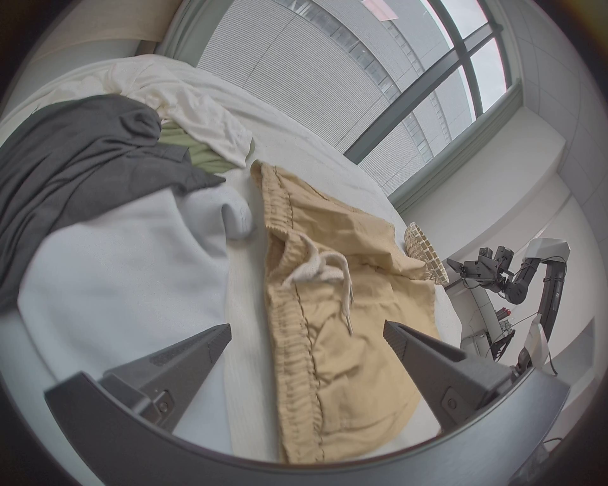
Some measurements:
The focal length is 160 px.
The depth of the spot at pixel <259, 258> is 15.4cm.
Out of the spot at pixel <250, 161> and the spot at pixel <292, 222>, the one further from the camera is the spot at pixel <250, 161>.
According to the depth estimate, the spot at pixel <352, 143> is 126.9cm from the camera.
